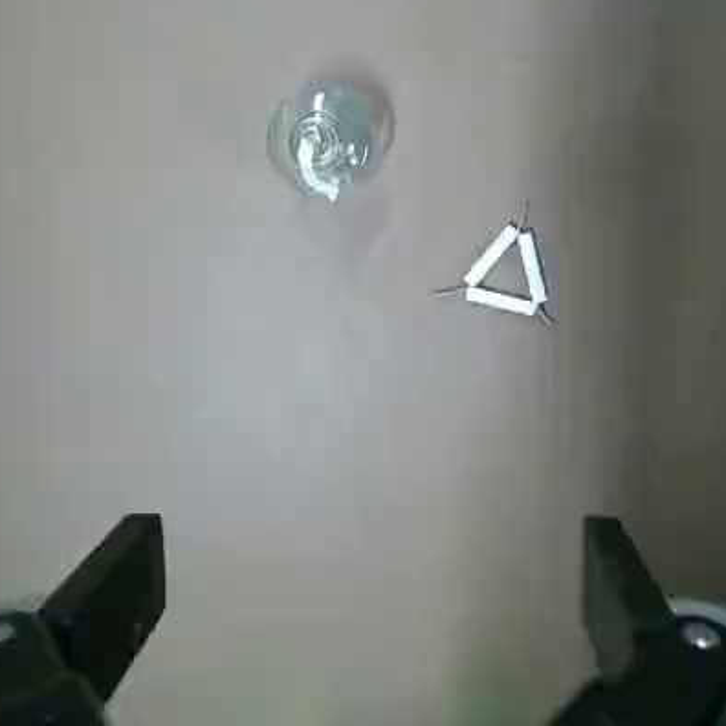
Q: Should the TCP slide left or right to align with the triangle at pixel (503,299)?
A. right B. left
A: A
Q: Quick check: fingertips to the triangle at pixel (503,299), along the approach axis, how far?
A. 94.2 cm B. 62.6 cm C. 41.6 cm
A: C
